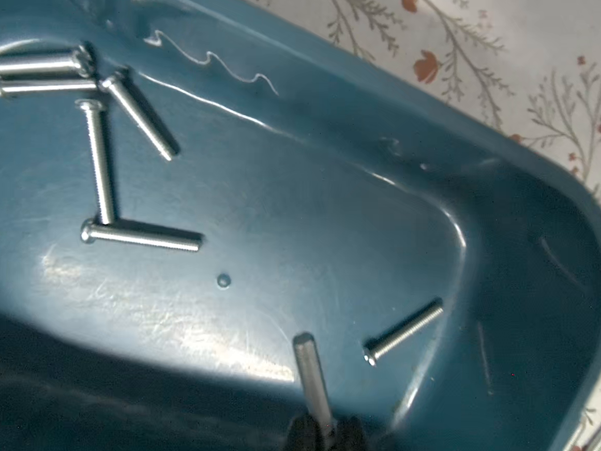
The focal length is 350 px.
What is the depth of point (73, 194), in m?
0.136
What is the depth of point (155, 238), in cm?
14.4
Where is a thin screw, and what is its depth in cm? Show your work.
Pixel: (377, 349)
Edge pixels: (365, 359), (440, 302)
Apparent span = sqrt((440 - 365)**2 + (359 - 302)**2) = 94 px
Physical span ~ 4.5 cm
Depth = focal length * physical span / apparent span = 350 * 4.5 / 94 = 16.8 cm
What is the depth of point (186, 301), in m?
0.154
